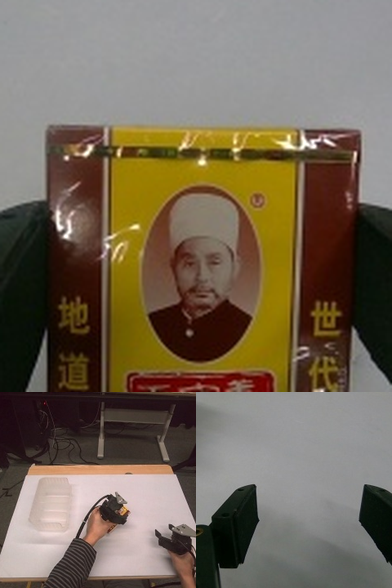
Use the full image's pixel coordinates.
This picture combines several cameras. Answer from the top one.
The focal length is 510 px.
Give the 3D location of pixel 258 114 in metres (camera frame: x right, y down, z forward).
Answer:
(0.023, -0.031, 0.198)

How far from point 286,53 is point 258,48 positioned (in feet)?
0.038

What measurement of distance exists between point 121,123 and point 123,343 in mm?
123

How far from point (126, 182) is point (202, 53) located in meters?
0.138

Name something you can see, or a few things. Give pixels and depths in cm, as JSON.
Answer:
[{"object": "yellow box", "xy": [204, 317], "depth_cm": 8.7}]

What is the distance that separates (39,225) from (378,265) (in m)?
0.056

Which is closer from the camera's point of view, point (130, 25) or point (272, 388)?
point (272, 388)

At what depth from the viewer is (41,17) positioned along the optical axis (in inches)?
8.72

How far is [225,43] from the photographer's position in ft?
0.705

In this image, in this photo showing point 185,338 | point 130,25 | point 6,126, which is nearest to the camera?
point 185,338

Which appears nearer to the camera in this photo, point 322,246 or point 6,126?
point 322,246

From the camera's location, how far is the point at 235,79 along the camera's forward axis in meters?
0.206

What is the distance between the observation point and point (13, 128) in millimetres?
194

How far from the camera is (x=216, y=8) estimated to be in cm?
22.4

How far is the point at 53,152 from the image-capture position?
0.087 m

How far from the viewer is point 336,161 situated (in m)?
0.090

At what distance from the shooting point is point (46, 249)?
0.281ft

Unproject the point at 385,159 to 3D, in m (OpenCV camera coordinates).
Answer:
(0.067, -0.013, 0.190)
